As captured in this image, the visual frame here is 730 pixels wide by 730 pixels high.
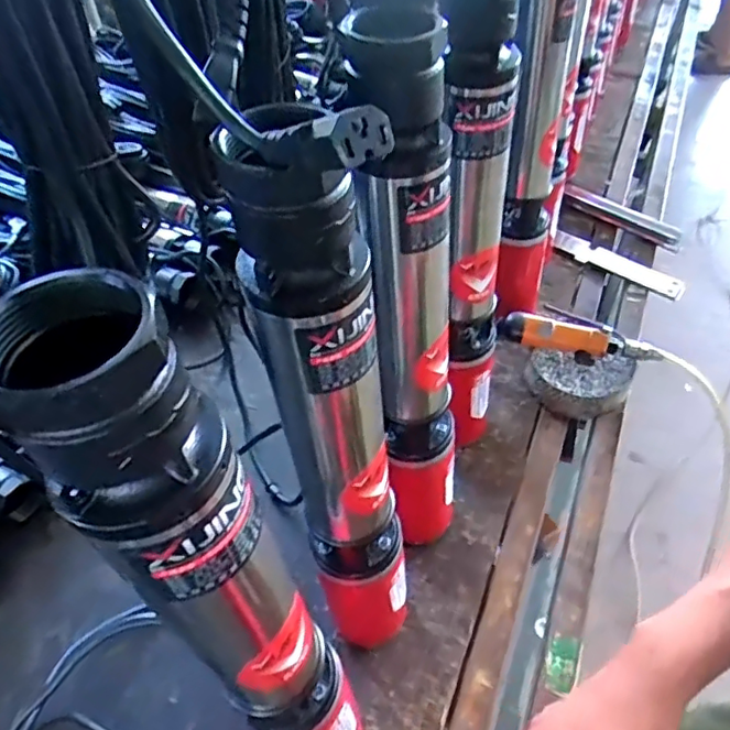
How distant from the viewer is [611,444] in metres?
0.77

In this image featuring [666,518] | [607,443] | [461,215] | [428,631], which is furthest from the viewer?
[666,518]

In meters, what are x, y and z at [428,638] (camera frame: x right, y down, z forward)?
(0.067, 0.281, 0.642)

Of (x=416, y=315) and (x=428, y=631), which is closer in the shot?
(x=416, y=315)

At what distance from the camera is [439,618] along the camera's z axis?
2.154ft

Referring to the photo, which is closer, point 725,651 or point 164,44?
point 164,44

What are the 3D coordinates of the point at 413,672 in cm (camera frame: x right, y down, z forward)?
(5.0, 30.4, 62.0)

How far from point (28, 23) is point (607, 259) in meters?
0.88

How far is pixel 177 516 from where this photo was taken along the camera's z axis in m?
0.23

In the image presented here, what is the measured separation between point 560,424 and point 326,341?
0.58 meters

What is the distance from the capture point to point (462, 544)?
701 millimetres

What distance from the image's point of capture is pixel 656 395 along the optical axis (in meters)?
1.82

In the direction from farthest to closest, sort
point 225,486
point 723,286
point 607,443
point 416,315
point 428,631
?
point 723,286 → point 607,443 → point 428,631 → point 416,315 → point 225,486

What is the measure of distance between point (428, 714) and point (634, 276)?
0.71 meters

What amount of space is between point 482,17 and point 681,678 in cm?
43.2

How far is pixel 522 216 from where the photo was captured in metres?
0.76

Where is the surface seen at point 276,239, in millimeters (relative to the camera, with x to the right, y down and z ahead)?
(-37, -55, 282)

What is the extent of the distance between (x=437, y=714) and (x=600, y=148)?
1.12 m

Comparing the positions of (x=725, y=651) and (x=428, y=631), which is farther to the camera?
(x=428, y=631)

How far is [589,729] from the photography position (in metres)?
0.35

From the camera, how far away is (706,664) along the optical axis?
35.8cm

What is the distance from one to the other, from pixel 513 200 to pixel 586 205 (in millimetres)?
448

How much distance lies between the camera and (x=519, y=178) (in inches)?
28.42
